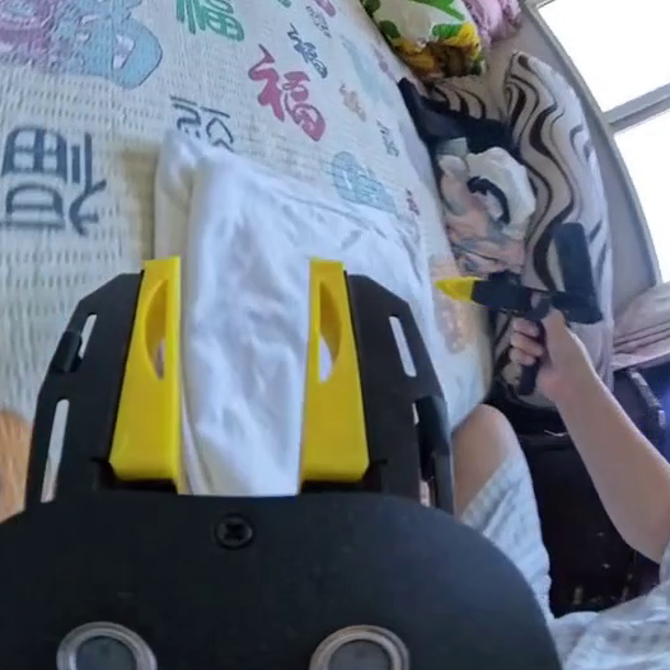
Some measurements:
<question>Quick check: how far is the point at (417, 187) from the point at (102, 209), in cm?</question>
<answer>Just about 57.2 centimeters.</answer>
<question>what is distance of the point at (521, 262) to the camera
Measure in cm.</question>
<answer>It's about 77.2 centimeters away.</answer>
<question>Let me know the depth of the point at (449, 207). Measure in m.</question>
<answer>It's about 0.739 meters away.</answer>
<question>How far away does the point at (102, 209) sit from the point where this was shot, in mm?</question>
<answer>Depth: 171 millimeters.</answer>
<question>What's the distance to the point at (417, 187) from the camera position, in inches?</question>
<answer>Approximately 24.4 inches.</answer>
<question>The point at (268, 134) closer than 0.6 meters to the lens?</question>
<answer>Yes.</answer>
